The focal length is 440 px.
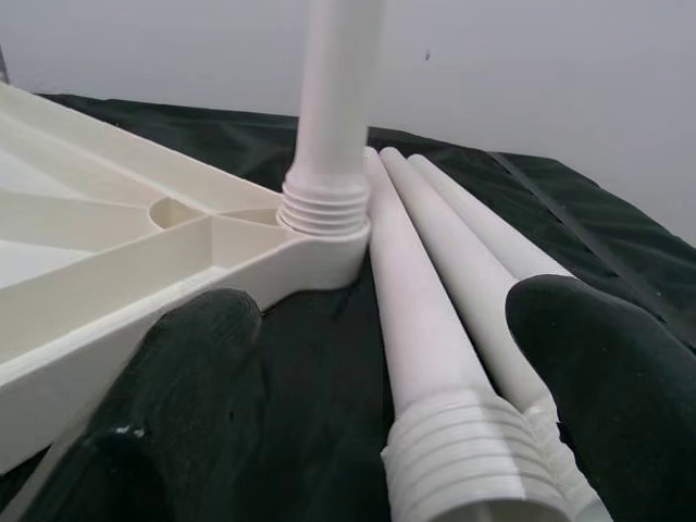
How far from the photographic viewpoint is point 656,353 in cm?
6.3

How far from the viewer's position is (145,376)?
61 millimetres

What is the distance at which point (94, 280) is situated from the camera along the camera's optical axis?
0.160 metres

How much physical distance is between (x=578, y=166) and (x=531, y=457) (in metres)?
0.525

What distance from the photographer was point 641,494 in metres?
0.062

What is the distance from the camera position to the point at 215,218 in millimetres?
199

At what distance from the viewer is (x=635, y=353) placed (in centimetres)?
6.4

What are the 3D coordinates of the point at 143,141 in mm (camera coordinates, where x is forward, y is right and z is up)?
(260, -121, 67)

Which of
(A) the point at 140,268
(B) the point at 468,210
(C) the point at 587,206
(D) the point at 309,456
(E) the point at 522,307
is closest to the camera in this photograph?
(E) the point at 522,307

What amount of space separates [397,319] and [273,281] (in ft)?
0.200

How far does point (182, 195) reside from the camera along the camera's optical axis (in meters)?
0.250

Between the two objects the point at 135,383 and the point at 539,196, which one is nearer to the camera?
the point at 135,383

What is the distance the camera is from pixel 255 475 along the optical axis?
4.76 inches

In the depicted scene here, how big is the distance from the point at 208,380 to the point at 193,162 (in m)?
0.196

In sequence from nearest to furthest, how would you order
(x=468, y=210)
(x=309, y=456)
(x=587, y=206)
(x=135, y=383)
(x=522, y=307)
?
(x=135, y=383) → (x=522, y=307) → (x=309, y=456) → (x=468, y=210) → (x=587, y=206)

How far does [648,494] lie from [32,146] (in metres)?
0.379

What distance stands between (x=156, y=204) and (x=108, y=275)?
75 mm

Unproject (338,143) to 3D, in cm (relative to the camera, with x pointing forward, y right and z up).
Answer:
(18.1, -0.3, 4.6)

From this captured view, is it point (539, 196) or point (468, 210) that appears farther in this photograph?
point (539, 196)

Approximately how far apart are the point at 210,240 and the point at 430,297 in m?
0.105

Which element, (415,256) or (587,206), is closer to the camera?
(415,256)

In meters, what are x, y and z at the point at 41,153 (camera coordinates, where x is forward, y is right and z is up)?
(0.303, -0.212, 0.070)

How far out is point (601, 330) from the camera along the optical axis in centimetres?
7.1
